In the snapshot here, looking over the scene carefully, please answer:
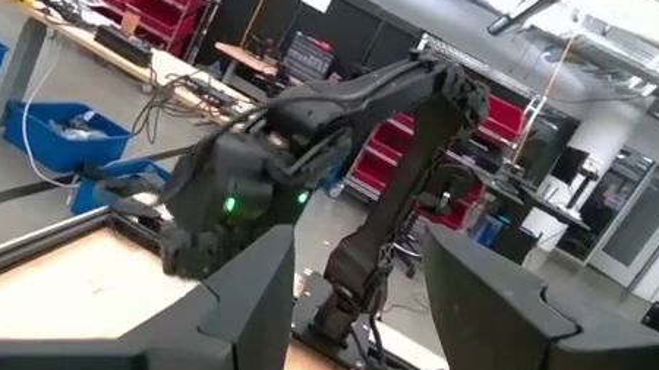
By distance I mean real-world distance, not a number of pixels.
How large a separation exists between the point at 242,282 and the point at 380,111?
1.288ft

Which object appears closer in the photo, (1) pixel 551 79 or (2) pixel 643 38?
(2) pixel 643 38

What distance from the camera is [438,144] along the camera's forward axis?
23.26 inches

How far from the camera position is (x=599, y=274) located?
4.62 meters

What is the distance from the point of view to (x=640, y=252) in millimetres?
4557

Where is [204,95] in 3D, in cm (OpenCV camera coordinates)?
(-54.9, -39.2, 205.0)

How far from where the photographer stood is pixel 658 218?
451.1cm

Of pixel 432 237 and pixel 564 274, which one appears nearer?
pixel 432 237

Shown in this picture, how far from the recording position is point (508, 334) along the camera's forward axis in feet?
0.23

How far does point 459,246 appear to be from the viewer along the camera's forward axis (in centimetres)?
9.1

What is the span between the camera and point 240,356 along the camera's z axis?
2.44 inches

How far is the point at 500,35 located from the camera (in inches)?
182.15

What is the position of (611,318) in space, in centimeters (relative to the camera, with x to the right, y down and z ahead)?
(3.7, 1.8, 6.4)

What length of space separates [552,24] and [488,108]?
15.007 ft

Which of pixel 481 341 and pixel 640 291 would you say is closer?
pixel 481 341

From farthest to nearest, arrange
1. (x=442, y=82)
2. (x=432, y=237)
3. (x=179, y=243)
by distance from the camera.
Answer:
(x=442, y=82) → (x=179, y=243) → (x=432, y=237)

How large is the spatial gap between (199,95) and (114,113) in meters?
1.55

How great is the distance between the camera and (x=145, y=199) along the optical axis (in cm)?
80.3

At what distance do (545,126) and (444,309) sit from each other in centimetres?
479.6

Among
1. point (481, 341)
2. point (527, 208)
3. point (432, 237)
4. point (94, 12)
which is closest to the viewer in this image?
point (481, 341)

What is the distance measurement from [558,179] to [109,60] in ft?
10.89

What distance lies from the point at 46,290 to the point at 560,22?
4.94m

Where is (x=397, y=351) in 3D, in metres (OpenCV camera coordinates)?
(0.109, 0.269, 0.778)
